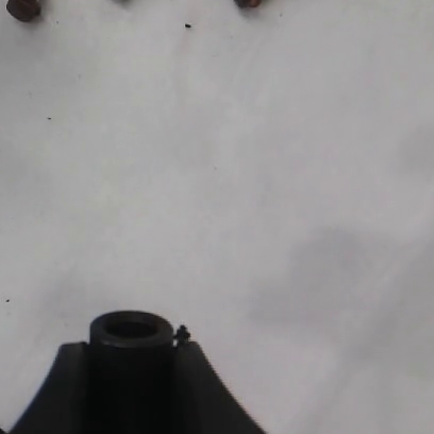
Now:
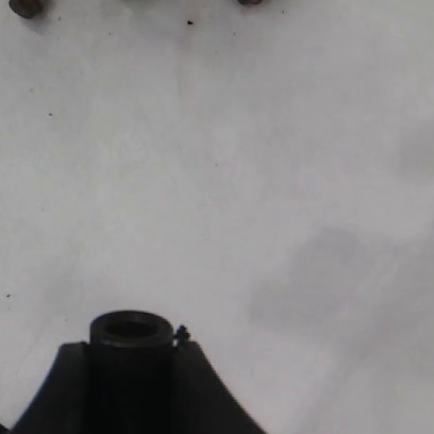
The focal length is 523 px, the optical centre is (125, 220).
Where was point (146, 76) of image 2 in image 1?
[144, 79]
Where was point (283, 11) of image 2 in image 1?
[281, 13]
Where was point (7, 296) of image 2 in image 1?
[7, 301]
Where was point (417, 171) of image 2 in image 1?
[416, 173]
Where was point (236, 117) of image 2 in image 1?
[235, 120]
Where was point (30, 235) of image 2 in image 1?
[29, 239]
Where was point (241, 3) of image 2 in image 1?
[240, 6]
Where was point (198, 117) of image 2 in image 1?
[196, 120]
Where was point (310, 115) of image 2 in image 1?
[308, 117]
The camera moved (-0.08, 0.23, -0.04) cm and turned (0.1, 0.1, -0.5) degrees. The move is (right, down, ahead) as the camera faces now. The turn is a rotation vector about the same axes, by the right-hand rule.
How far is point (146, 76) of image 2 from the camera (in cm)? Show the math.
Match in image 1: (144, 79)
Lens distortion: small
Corrected for the turn = (144, 79) rotated by (-0.1, -0.1, 0.5) degrees = (144, 80)
Shift in y = 80 - 76 = 4 px, too small to triangulate
Depth ≈ 30.0 cm
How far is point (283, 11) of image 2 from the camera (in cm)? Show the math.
Match in image 1: (281, 13)
Lens distortion: small
Corrected for the turn = (281, 13) rotated by (-0.1, -0.1, 0.5) degrees = (282, 16)
Shift in y = 16 - 11 = 5 px, too small to triangulate
Depth ≈ 29.3 cm
